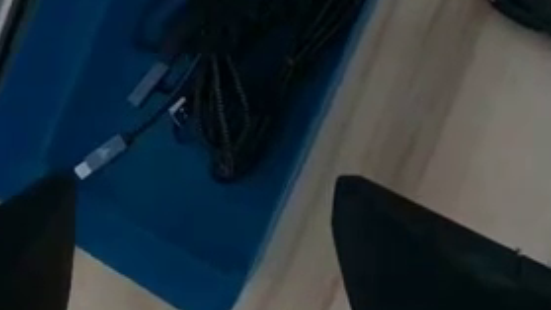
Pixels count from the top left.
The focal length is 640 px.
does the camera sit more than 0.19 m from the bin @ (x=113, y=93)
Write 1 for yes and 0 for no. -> 1
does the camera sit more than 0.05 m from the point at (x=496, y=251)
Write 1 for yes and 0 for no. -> 1
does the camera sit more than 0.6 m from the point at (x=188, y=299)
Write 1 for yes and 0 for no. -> 0
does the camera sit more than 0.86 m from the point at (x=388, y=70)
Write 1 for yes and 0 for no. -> 0
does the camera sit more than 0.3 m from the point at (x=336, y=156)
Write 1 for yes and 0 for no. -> 1
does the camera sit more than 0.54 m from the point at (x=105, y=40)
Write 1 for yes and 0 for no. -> 0
